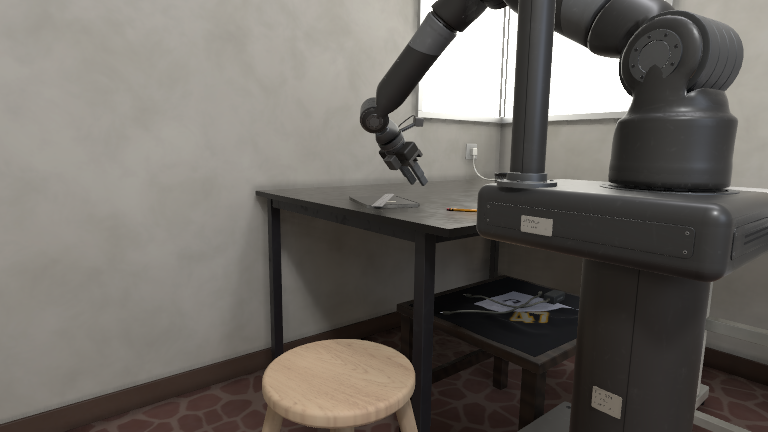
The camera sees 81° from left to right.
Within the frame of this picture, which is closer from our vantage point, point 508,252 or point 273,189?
point 273,189

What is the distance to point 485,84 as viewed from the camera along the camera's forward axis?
2404 mm

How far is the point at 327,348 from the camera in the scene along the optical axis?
959 millimetres

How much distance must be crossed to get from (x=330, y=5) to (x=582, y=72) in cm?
122.9

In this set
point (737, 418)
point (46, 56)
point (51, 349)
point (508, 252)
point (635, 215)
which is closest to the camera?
point (635, 215)

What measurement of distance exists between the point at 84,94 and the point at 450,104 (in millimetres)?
1552

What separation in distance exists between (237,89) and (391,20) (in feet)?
2.589

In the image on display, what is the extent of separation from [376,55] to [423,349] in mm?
1353

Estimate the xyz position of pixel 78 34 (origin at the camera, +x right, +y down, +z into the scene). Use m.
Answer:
(-0.878, -0.521, 1.285)

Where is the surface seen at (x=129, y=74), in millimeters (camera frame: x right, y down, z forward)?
(-783, -435, 1376)

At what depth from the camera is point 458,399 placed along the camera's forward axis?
5.178 feet

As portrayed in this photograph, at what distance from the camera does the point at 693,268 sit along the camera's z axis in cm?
49.2

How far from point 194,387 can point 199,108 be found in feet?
3.243

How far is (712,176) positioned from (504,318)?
71.8 cm

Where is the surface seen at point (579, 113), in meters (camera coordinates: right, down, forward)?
(0.943, -0.495, 2.158)

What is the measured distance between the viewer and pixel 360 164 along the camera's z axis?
1.962 meters

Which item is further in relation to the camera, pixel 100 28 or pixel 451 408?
pixel 451 408

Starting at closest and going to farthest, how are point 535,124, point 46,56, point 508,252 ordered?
point 535,124
point 46,56
point 508,252

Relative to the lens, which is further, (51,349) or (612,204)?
(51,349)

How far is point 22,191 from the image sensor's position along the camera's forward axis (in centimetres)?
125.0

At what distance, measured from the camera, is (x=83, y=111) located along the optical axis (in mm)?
1315

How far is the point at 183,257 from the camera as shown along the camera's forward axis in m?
1.543

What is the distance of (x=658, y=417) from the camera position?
59.4cm
